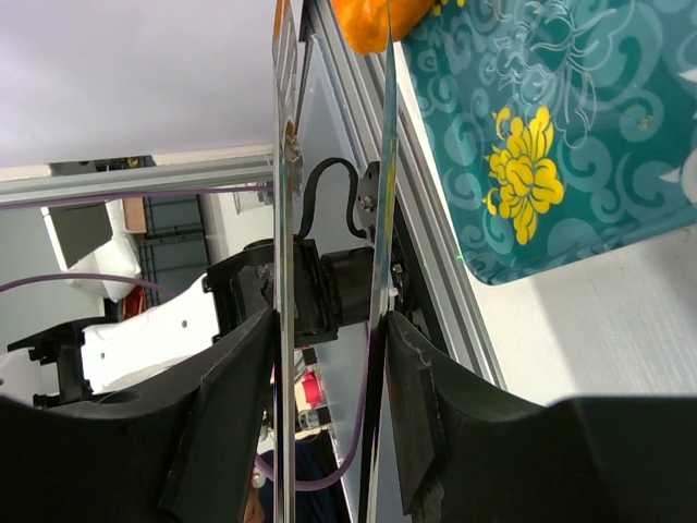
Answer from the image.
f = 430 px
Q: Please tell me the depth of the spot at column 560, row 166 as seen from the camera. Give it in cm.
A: Roughly 18.1 cm
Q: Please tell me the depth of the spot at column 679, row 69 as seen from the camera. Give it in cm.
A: Roughly 13.1 cm
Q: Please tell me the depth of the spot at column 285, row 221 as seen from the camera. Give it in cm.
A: Roughly 15.6 cm
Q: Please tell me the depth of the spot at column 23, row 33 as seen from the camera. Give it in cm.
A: Roughly 40.5 cm
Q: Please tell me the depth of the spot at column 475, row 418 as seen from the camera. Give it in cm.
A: Roughly 4.9 cm
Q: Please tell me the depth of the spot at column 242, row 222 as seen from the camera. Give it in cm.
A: Roughly 231.9 cm
